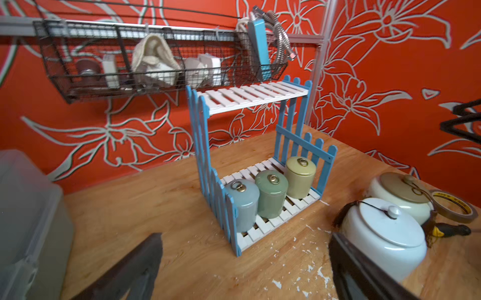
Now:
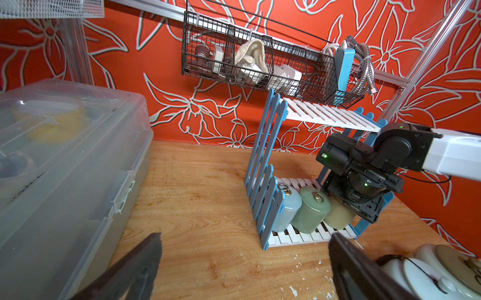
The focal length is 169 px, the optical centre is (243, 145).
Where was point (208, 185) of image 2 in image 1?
[161, 214]
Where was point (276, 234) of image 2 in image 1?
[246, 233]
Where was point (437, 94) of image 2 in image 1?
[347, 41]
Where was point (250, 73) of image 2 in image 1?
[159, 76]
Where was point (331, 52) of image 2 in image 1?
[244, 28]
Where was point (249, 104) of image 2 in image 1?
[182, 107]
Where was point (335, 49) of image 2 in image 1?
[246, 23]
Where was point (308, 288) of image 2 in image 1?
[290, 272]
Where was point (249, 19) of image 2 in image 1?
[139, 12]
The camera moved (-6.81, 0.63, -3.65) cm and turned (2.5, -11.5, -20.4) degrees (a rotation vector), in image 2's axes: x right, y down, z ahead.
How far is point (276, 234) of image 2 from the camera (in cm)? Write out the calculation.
Same point in image 1: (246, 233)
Lens distortion: small, but non-square pixels can throw off triangulation
Depth by eye ≈ 41.5 cm
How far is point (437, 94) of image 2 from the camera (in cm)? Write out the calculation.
Same point in image 1: (347, 41)
Lens distortion: small, but non-square pixels can throw off triangulation
Depth by eye ≈ 67.0 cm
